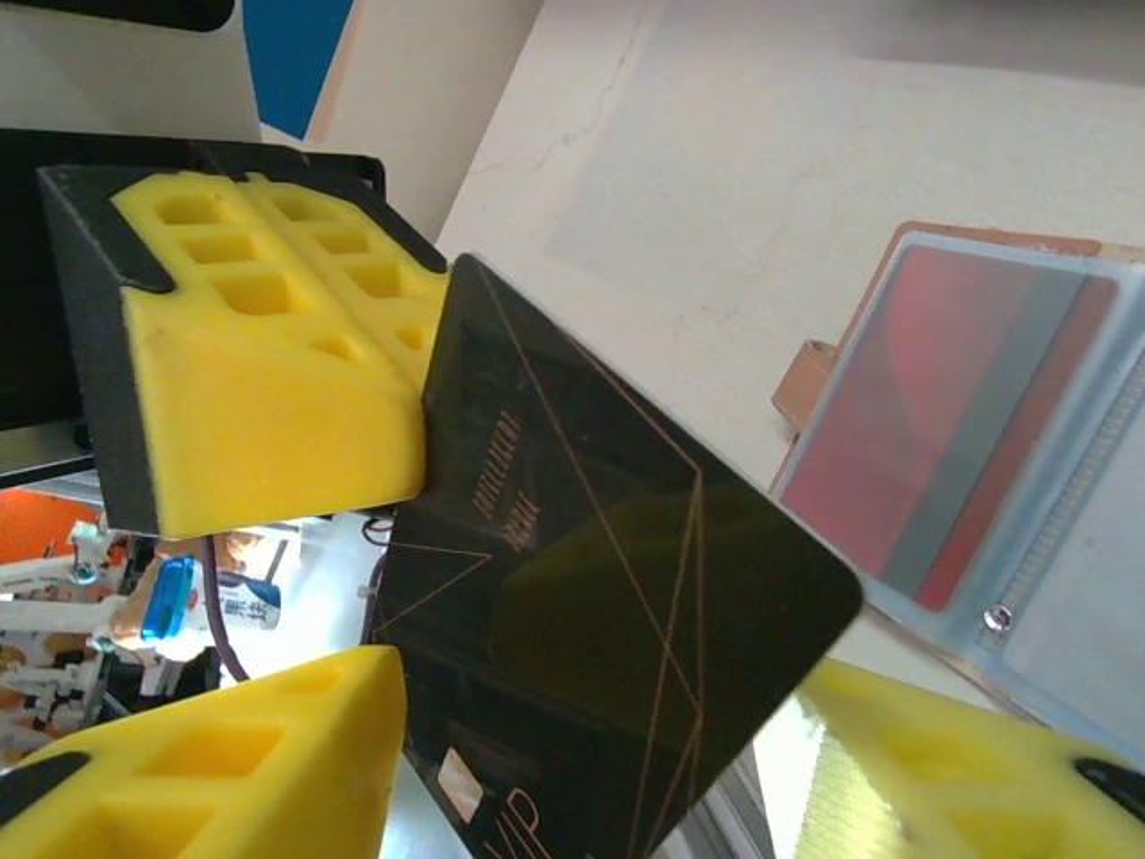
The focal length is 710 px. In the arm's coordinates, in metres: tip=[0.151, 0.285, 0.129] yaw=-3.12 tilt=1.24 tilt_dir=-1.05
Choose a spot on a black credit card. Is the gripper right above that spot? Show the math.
Black credit card: at (609, 593)
Where the gripper would land: (579, 680)
Gap right in the picture ≈ 0.024 m
Gap up in the picture ≈ 0.003 m
Picture right, in the arm's axes = (cos(yaw), sin(yaw)) = (cos(-3.12), sin(-3.12)) = (-1.000, -0.022)
Picture up, in the arm's axes = (-sin(yaw), cos(yaw)) = (0.022, -1.000)
Move = gap right × picture right + gap up × picture up = 0.024 × (-1.000, -0.022) + 0.003 × (0.022, -1.000) = (-0.024, -0.004) m
Target = tip + move = (0.151, 0.285) + (-0.024, -0.004) = (0.127, 0.281) m
Length of the move = √((-0.024)² + (-0.004)²) = 0.024 m
Lined up (within 0.02 m)? 0.024 ≥ 0.02, so no
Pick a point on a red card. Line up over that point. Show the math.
Red card: at (977, 421)
Where the gripper would land: (579, 680)
Gap right in the picture ≈ 0.017 m
Gap up in the picture ≈ 0.068 m
Picture right, in the arm's axes = (cos(yaw), sin(yaw)) = (cos(-3.12), sin(-3.12)) = (-1.000, -0.022)
Picture up, in the arm's axes = (-sin(yaw), cos(yaw)) = (0.022, -1.000)
Move = gap right × picture right + gap up × picture up = 0.017 × (-1.000, -0.022) + 0.068 × (0.022, -1.000) = (-0.016, -0.068) m
Target = tip + move = (0.151, 0.285) + (-0.016, -0.068) = (0.135, 0.217) m
Length of the move = √((-0.016)² + (-0.068)²) = 0.070 m
Lined up to begin with (within 0.02 m)? 0.070 ≥ 0.02, so no
